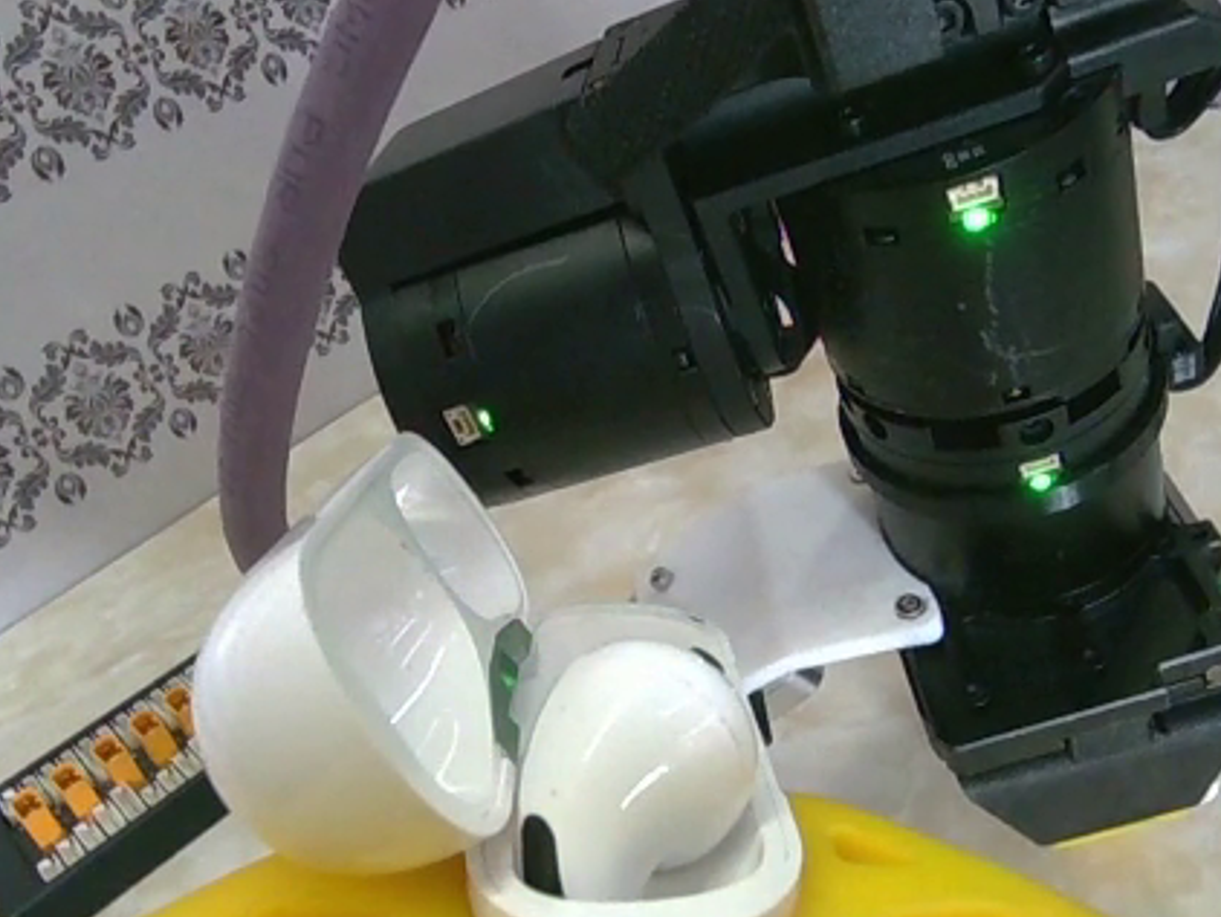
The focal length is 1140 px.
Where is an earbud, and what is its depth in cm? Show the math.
Location: (643, 759)
Edges: (522, 772), (756, 772)
Size in pixels = 756 - 522 = 234 px
Physical size ≈ 1.5 cm
Distance from the camera = focal length · physical size / size in pixels = 1140 · 1.5 / 234 = 7.3 cm
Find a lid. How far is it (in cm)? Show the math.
Location: (360, 666)
Edges: (268, 558), (507, 821)
Size in pixels = √((507 - 268)² + (821 - 558)²) = 355 px
Physical size ≈ 2.2 cm
Distance from the camera = focal length · physical size / size in pixels = 1140 · 2.2 / 355 = 7.1 cm
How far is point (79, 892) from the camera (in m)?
0.34
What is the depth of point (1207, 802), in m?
0.28
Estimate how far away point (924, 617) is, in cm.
22.7
